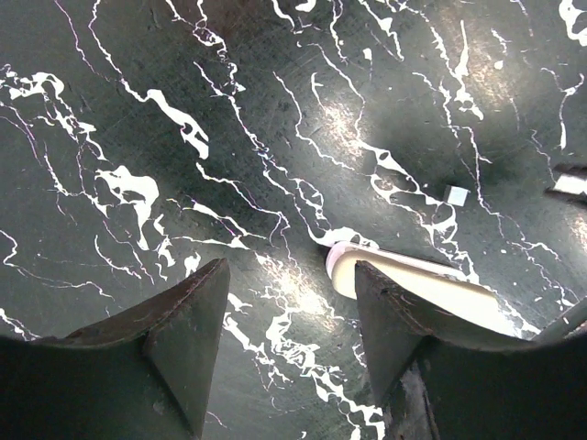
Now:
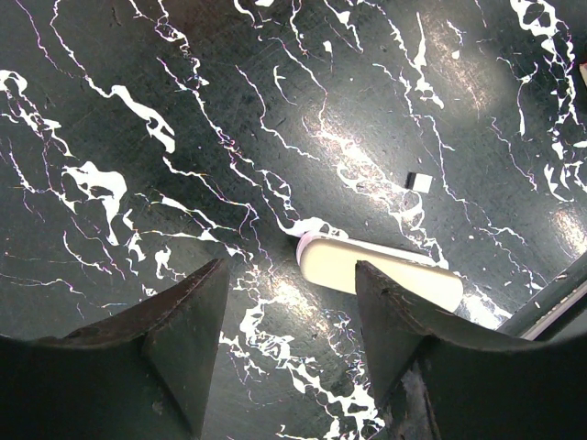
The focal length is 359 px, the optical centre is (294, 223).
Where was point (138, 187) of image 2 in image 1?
[170, 192]
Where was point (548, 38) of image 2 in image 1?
out of view
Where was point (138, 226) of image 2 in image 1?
[169, 232]
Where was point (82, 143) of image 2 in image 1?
[116, 147]
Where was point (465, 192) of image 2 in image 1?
[500, 206]
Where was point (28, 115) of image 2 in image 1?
[64, 118]
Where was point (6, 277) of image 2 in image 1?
[38, 278]
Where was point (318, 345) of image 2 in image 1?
[343, 354]
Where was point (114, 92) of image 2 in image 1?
[149, 96]
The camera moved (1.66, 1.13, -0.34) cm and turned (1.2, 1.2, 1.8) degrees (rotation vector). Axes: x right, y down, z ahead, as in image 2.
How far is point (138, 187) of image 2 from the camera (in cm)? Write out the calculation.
Match in image 1: (170, 192)
Lens distortion: small
Without the rotation = (170, 192) rotated by (-1.2, -1.2, -1.8) degrees = (161, 203)
Parallax in x = 161 − 138 = 23 px
Pixels from centre = 161 − 294 = -133 px
Depth = (focal length × move right − pixels from centre × move ahead) ÷ parallax = (359 × 1.66 − (-133) × (-0.34)) ÷ 23 = (595.94 − 45.22) ÷ 23 = 550.72 ÷ 23 = 23.9 cm
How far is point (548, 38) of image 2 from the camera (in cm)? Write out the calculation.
Match in image 1: out of view, so can't triangulate
Estimated depth ≈ 25.2 cm
